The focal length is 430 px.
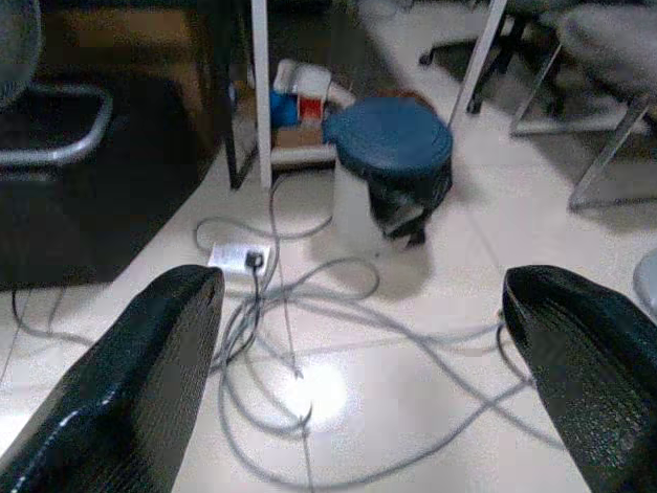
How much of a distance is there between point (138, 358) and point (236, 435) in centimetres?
75.6

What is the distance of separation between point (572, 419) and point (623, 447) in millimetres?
13

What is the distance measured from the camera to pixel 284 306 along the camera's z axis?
913mm

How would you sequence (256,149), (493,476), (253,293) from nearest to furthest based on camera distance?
(493,476) < (253,293) < (256,149)

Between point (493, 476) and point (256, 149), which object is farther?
point (256, 149)

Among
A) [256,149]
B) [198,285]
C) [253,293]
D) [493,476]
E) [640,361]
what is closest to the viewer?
[640,361]

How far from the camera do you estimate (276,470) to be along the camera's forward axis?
0.709 metres

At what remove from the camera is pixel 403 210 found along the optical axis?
85.0 centimetres

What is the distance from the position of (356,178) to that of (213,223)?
1.322 feet

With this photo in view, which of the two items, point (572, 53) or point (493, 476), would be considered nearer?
point (493, 476)

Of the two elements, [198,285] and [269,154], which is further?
[269,154]

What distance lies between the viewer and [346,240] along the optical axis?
3.294 feet

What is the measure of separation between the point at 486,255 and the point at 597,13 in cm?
66.6

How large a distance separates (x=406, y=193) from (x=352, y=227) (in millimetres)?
179

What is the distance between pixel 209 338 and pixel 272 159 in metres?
1.007

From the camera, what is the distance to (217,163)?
1191 mm

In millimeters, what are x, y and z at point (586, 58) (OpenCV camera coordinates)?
(624, -457, 1028)

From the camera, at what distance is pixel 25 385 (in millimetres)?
772

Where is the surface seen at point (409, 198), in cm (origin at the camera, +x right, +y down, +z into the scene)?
(15.5, -9.2, 82.0)

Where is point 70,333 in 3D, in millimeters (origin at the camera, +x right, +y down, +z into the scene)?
(-506, 171, 840)

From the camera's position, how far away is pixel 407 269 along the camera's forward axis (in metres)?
0.993

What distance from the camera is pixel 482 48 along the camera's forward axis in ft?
3.094

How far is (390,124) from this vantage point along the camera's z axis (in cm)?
85.6
